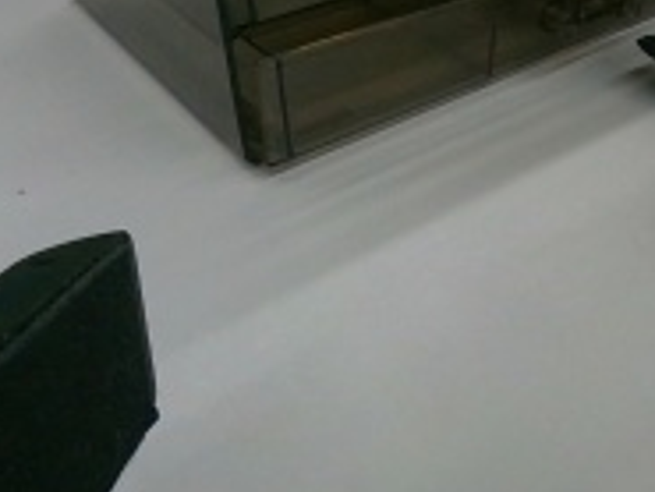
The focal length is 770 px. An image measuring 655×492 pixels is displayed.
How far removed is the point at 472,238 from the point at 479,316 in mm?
27

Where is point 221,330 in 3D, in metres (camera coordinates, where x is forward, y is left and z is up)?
(0.175, 0.023, -0.019)

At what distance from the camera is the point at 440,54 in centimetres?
23.4

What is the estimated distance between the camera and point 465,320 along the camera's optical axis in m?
0.172

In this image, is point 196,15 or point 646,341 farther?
point 196,15

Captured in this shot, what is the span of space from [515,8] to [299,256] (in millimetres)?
112

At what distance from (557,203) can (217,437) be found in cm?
10.8

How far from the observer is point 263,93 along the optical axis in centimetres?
20.6

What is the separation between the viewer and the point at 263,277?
0.187m

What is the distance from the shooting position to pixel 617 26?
0.894ft

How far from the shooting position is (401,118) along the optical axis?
0.236 m

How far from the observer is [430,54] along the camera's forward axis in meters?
0.232

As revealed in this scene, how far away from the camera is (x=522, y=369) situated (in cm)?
15.9

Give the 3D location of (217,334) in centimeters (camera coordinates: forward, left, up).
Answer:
(17.4, 2.4, -2.0)

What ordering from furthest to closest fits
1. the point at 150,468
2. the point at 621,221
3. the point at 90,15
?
the point at 90,15 > the point at 621,221 > the point at 150,468

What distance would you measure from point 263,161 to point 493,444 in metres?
0.108

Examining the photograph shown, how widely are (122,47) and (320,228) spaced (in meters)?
0.119

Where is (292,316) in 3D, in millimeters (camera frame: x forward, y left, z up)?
(177, 8, -16)

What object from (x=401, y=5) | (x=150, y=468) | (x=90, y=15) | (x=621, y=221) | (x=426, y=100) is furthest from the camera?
(x=90, y=15)

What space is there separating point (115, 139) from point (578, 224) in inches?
5.30

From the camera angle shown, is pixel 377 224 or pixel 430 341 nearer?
pixel 430 341

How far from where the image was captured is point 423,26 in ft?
0.738

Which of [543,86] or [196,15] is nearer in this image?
[196,15]
